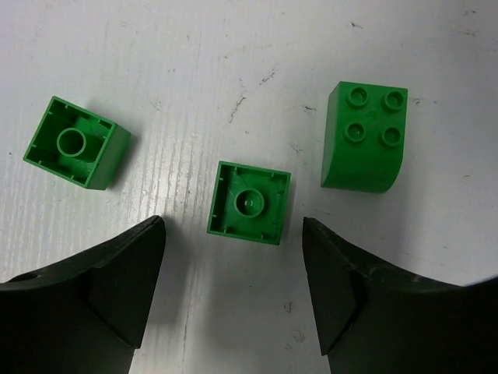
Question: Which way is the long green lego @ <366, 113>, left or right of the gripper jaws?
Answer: right

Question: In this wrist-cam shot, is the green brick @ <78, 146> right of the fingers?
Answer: no

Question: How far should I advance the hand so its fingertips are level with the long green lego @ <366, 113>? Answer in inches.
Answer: 1.3

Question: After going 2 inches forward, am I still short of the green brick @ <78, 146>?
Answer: no

